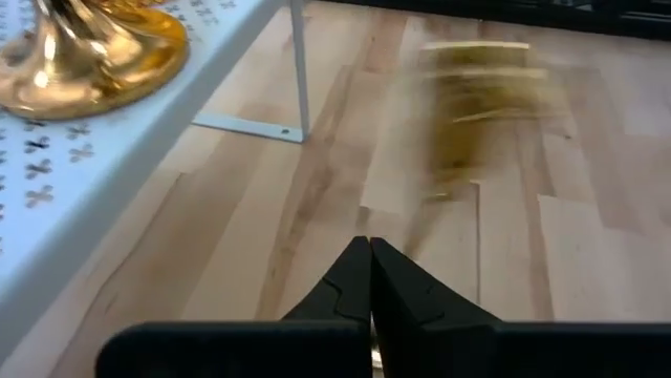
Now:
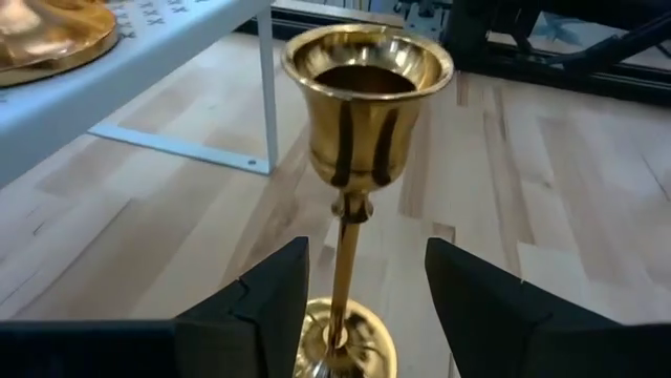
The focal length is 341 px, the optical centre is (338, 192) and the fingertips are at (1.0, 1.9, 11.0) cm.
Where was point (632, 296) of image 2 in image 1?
[644, 243]
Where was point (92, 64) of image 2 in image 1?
[179, 74]
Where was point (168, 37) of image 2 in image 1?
[228, 37]
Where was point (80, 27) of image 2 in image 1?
[169, 47]
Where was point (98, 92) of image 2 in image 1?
[190, 102]
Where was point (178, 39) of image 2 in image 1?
[235, 37]
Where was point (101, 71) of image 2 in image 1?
[187, 81]
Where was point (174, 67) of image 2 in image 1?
[234, 62]
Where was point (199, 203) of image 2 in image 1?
[242, 174]
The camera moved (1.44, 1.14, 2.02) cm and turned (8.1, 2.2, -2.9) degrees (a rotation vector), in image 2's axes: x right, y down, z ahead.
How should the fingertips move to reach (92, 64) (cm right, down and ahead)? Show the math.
Same point in image 1: (179, 74)
Lens distortion: small
Corrected for the turn = (179, 74) rotated by (-8.1, -2.2, 2.9) degrees = (174, 116)
Shift in x = 174 - 92 = 82 px
Pixels from centre = 174 - 338 = -164 px
Depth = (focal length · move right - pixels from centre · move ahead) / shift = (341 · 1.44 - (-164) · 2.02) / 82 = (491.04 - (-331.28)) / 82 = 822.32 / 82 = 10.0 cm
Right of the camera = (x - centre x) · depth / focal length = (92 - 338) · 10.0 / 341 = -7.2 cm
Down from the camera = (y - centre y) · depth / focal length = (64 - 192) · 10.0 / 341 = -3.8 cm
From the fingertips = (right, down, depth) - fingertips = (-7.2, -3.8, 10.0) - (1.0, 1.9, 11.0) = (-8.2, -5.7, -1.0) cm
Is that point where the fingertips would close? no
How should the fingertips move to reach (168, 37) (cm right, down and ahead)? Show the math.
Same point in image 1: (228, 37)
Lens distortion: small
Corrected for the turn = (228, 37) rotated by (-8.1, -2.2, 2.9) degrees = (226, 85)
Shift in x = 226 - 168 = 58 px
Pixels from centre = 226 - 338 = -112 px
Depth = (focal length · move right - pixels from centre · move ahead) / shift = (341 · 1.44 - (-112) · 2.02) / 58 = (491.04 - (-226.24)) / 58 = 717.28 / 58 = 12.4 cm
Right of the camera = (x - centre x) · depth / focal length = (168 - 338) · 12.4 / 341 = -6.2 cm
Down from the camera = (y - centre y) · depth / focal length = (37 - 192) · 12.4 / 341 = -5.6 cm
From the fingertips = (right, down, depth) - fingertips = (-6.2, -5.6, 12.4) - (1.0, 1.9, 11.0) = (-7.2, -7.5, 1.4) cm
Is that point where the fingertips would close? no
